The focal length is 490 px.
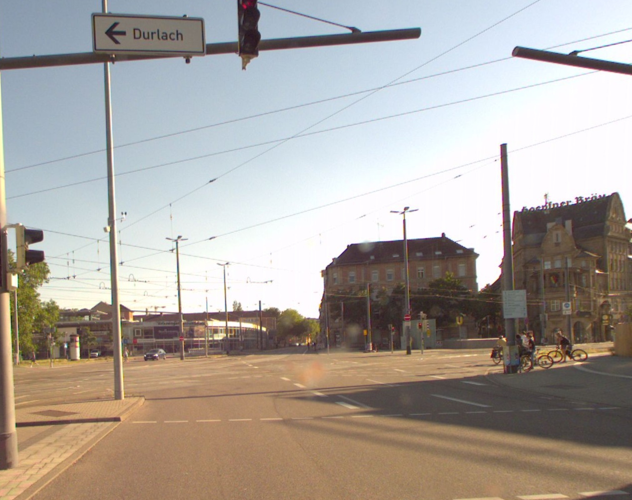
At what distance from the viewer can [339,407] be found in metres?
12.6

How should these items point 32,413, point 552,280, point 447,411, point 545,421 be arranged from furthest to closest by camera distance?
point 552,280
point 447,411
point 545,421
point 32,413

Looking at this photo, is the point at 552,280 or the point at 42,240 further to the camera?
the point at 552,280

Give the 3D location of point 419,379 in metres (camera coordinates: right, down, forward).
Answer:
(4.17, 5.41, 21.68)

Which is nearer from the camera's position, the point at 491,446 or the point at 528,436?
the point at 491,446

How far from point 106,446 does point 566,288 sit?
311ft

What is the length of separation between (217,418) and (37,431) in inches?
150

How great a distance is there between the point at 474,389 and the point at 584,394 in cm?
293

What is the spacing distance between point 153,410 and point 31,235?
6.68 meters

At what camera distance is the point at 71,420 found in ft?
28.8

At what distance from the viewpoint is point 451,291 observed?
8288 centimetres

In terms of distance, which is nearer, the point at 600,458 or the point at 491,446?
the point at 600,458

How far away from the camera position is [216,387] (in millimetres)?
17497

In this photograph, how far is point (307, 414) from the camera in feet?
36.6

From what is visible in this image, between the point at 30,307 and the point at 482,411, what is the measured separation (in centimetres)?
6819

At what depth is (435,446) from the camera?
7619mm

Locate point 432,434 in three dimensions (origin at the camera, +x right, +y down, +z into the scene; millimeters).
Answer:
(1933, 3139, 8707)

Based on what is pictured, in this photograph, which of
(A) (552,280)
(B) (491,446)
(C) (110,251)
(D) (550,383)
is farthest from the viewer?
(A) (552,280)

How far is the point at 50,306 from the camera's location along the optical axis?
69.7m

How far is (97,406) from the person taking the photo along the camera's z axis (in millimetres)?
10754

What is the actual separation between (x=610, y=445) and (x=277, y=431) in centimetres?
498

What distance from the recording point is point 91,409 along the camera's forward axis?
397 inches

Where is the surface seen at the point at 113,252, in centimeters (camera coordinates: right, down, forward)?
(-568, -5, 1299)
